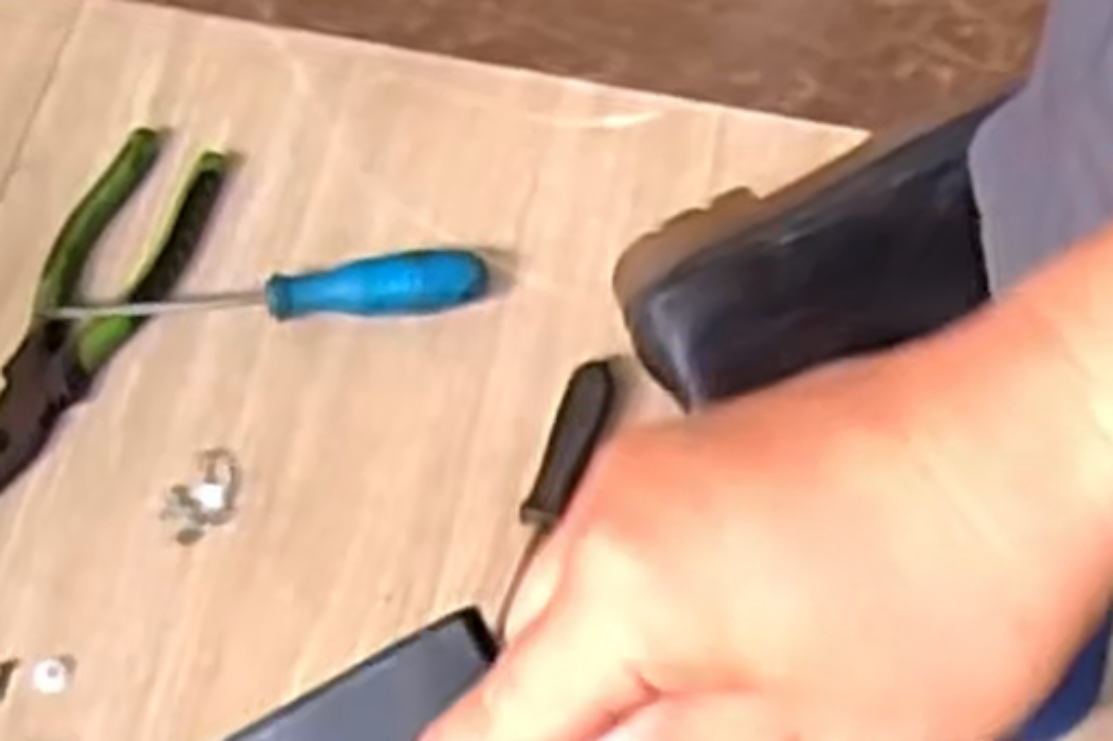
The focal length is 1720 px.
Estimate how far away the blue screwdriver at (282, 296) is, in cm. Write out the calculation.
Edges: (56, 319), (488, 259)
Physical size across the line of sight ≈ 19.9 cm
Apparent size = √((488 − 56)² + (319 − 259)²) = 436 px
Depth = focal length × physical size ÷ apparent size = 1720 × 19.9 ÷ 436 = 78.5 cm
